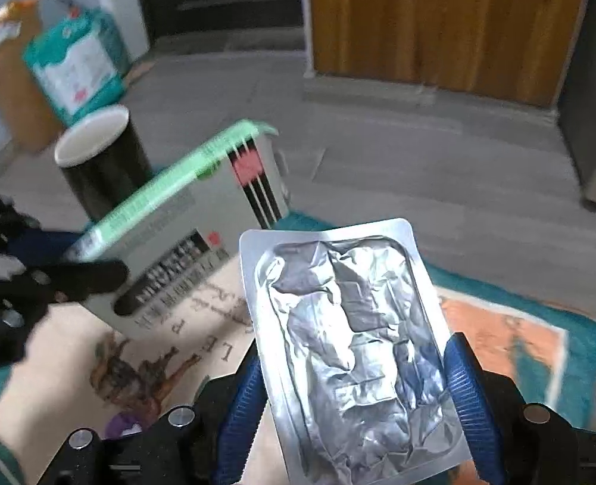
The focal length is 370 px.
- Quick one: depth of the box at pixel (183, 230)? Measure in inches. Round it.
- about 7 inches
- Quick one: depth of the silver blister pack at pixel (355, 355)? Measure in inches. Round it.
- about 4 inches
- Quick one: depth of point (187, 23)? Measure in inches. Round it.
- about 54 inches
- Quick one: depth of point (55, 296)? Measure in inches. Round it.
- about 5 inches
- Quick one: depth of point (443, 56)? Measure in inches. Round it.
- about 28 inches
